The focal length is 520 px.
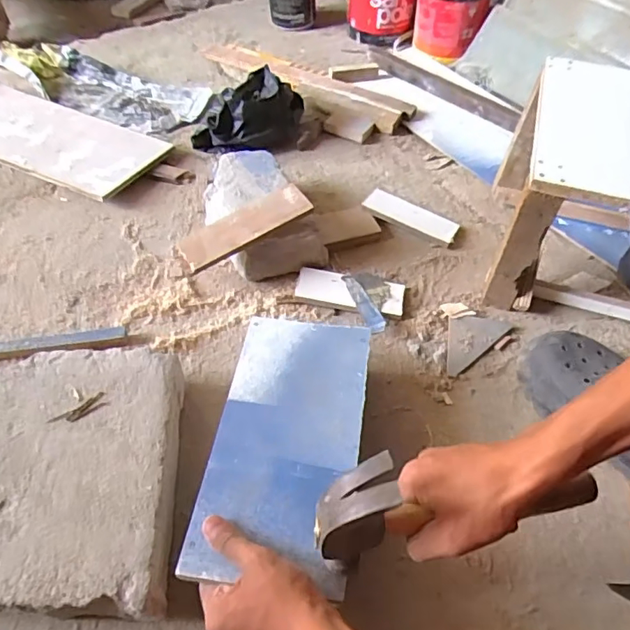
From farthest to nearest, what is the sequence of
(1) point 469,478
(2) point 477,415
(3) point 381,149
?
(3) point 381,149 → (2) point 477,415 → (1) point 469,478

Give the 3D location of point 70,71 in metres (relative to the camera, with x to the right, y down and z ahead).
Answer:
(-0.449, -0.449, 0.983)

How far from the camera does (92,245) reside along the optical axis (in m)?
0.749

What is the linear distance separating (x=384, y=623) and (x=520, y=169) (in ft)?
2.170

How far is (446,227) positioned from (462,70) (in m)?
0.497

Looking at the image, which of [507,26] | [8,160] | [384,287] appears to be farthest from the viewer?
[507,26]

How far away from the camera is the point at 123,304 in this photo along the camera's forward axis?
0.686m

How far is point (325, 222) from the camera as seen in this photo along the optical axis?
770mm

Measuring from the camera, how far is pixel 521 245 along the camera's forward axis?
2.014 ft

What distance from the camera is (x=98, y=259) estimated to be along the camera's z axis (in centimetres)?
73.5

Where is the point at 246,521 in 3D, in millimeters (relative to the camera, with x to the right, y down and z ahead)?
(-58, 177, 444)

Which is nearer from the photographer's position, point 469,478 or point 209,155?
point 469,478

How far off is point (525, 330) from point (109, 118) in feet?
2.569

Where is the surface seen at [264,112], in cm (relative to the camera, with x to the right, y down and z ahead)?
(-8.3, -33.2, 86.2)

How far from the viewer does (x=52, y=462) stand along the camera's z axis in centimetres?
47.6

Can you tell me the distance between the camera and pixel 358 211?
2.636 feet

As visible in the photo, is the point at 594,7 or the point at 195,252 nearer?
the point at 195,252

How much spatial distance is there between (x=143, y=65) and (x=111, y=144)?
292mm

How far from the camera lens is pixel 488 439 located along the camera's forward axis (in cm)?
58.7

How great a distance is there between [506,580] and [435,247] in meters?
0.454

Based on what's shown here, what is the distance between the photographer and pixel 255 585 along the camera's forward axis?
1.263 feet

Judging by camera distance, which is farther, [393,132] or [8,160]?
[393,132]

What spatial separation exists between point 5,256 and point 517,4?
103.7 centimetres
